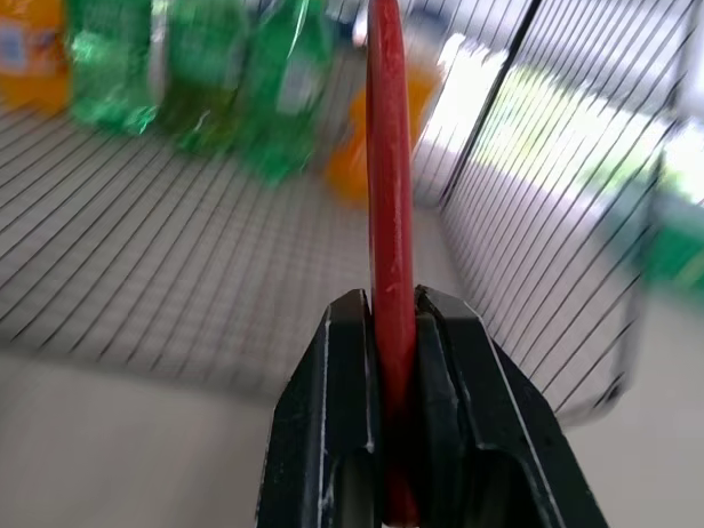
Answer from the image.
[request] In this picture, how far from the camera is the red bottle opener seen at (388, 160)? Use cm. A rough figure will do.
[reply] around 7 centimeters
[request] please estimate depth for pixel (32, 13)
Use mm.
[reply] around 288 millimeters
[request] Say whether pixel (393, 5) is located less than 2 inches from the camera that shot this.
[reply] no
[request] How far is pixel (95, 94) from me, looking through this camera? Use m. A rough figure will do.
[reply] around 0.31 meters
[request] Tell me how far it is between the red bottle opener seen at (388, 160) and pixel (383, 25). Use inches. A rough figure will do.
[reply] around 1 inch
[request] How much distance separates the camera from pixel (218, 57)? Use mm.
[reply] around 319 millimeters
